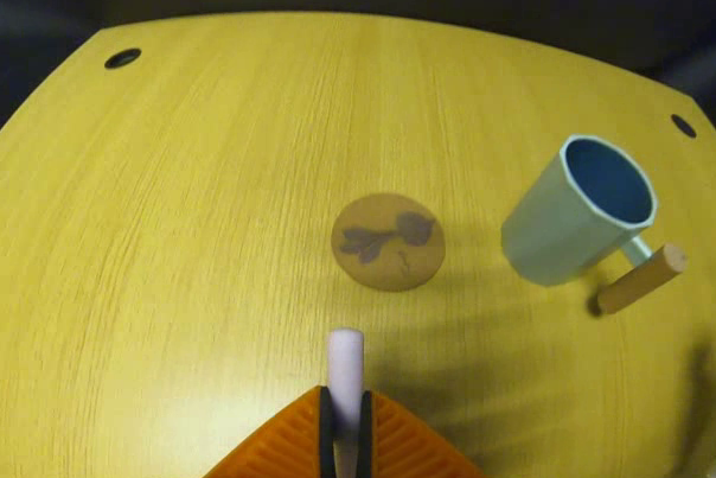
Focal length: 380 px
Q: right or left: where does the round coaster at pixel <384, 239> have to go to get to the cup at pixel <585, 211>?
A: right
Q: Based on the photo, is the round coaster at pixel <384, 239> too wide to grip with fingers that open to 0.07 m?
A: yes
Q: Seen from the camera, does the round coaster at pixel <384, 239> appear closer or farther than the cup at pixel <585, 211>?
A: farther
